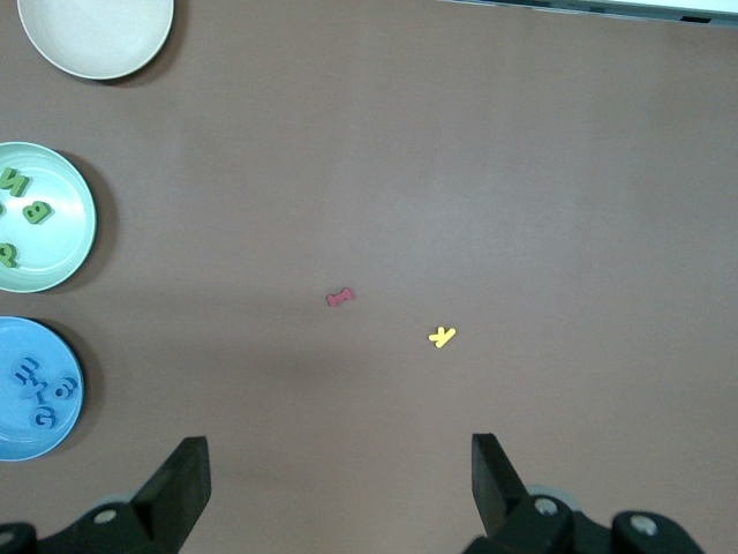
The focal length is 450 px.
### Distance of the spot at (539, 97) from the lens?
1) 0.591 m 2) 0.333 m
1

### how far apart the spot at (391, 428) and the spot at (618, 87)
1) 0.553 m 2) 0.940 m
1

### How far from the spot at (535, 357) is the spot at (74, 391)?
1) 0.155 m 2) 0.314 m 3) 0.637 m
3

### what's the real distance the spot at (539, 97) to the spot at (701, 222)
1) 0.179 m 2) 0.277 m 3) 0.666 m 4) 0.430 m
2

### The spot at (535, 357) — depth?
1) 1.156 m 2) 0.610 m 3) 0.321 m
2

